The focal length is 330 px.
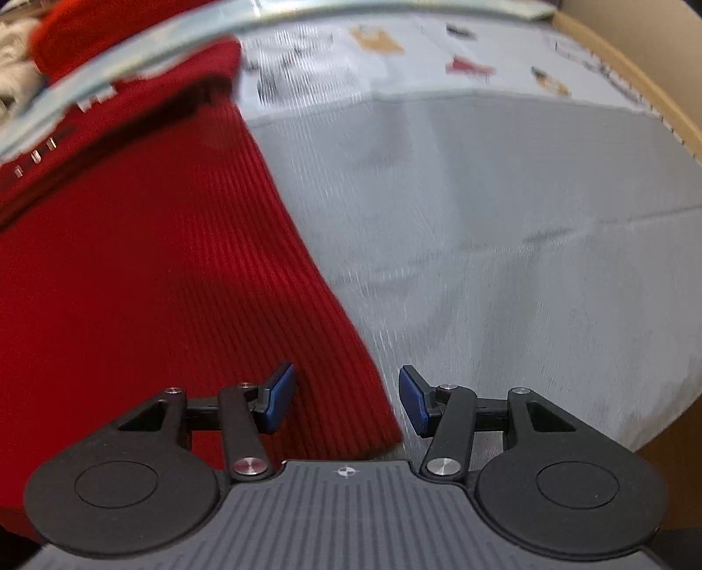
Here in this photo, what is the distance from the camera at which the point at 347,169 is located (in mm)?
246

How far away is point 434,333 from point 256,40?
52.3 cm

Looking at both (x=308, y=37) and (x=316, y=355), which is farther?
(x=308, y=37)

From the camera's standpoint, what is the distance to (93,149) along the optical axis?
0.264 metres

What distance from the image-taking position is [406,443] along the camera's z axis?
0.458 ft

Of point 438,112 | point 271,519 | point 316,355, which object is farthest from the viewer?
point 438,112

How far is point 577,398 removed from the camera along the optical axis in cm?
16.0

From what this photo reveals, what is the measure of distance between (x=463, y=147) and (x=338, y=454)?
0.848ft

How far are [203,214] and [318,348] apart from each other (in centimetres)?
13.8

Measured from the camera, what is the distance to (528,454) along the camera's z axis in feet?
0.184

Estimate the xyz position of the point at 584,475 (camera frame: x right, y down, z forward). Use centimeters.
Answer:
(4.7, 3.6, 4.5)

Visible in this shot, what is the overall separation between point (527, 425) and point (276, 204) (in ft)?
0.657

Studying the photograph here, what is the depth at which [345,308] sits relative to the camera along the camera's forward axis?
0.194 metres

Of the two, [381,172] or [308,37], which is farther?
[308,37]

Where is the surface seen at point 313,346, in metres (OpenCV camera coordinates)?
(-0.018, 0.027, 0.169)

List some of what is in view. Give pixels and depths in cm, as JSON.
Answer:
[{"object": "dress", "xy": [153, 272], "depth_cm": 20.3}]

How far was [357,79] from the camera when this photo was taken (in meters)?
0.315

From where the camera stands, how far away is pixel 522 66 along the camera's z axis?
1.149ft
